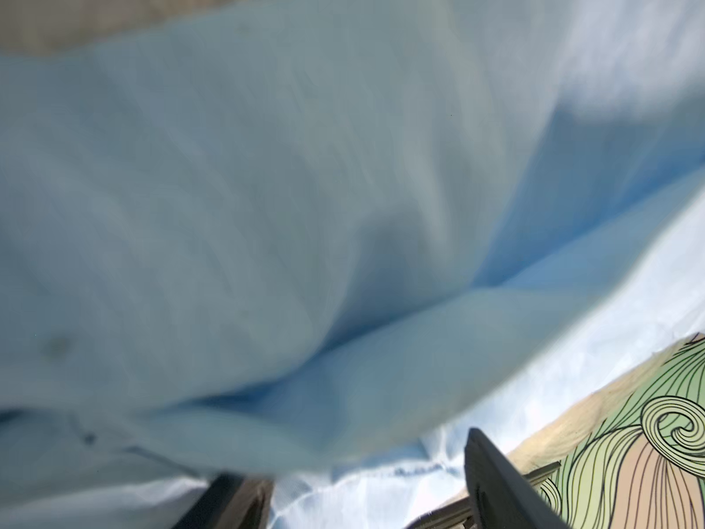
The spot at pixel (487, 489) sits 7 centimeters from the camera.
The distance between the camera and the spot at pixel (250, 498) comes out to 7 centimeters.
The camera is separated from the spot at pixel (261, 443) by 9 centimeters.
